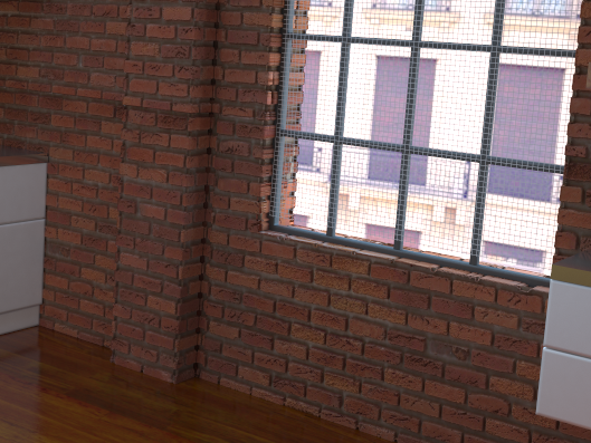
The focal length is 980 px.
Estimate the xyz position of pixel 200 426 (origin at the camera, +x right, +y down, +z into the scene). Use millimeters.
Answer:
(-365, 784, 3788)

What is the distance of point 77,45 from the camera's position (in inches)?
178

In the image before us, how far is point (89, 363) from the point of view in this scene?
438cm

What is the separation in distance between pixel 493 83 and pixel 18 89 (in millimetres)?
2447

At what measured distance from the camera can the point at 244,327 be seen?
13.6ft

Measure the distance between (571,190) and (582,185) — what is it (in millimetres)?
38

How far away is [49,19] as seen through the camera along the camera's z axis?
4604mm

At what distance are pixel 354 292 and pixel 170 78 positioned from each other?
3.84ft

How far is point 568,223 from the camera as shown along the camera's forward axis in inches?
131

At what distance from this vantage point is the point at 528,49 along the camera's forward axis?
3409 millimetres

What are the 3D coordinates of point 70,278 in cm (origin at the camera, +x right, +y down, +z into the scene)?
(-109, 27, 472)

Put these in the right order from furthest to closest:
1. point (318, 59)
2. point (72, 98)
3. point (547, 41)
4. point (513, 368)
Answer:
point (318, 59) > point (547, 41) > point (72, 98) > point (513, 368)

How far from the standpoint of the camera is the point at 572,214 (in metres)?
3.31

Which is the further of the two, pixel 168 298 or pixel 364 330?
pixel 168 298

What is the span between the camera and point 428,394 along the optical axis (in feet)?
12.1

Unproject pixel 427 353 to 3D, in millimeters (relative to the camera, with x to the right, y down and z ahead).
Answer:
(485, 485, 3687)

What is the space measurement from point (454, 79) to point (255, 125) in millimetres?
3447

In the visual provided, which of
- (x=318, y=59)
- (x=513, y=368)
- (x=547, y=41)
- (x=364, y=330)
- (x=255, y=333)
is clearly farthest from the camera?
(x=318, y=59)

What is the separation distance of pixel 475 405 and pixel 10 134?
8.69 ft

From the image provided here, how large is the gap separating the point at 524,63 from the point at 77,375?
4.10m

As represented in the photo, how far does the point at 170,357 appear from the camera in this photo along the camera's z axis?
422cm

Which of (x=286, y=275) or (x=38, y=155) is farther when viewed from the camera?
(x=38, y=155)

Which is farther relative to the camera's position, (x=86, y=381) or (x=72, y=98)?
(x=72, y=98)
